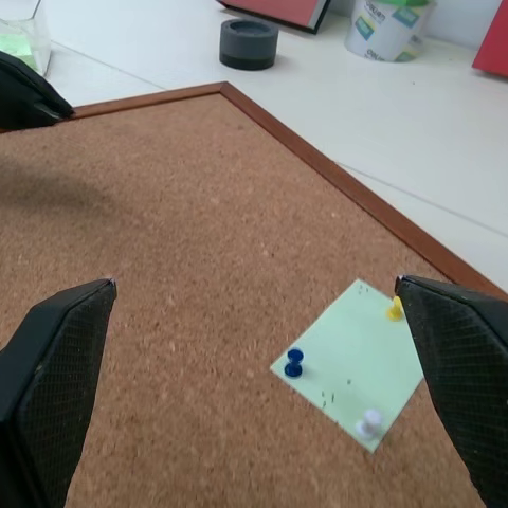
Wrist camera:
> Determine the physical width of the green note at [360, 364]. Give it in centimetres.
roughly 5.0 cm
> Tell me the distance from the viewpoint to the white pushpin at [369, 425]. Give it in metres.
It's roughly 0.160 m from the lens.
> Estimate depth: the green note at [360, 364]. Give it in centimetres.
Roughly 18.1 cm from the viewpoint.
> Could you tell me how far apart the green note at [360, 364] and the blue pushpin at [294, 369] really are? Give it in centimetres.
Around 3.0 cm.
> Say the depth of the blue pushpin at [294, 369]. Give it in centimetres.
The depth is 17.6 cm.
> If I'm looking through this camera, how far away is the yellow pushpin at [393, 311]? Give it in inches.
7.9 in or so.
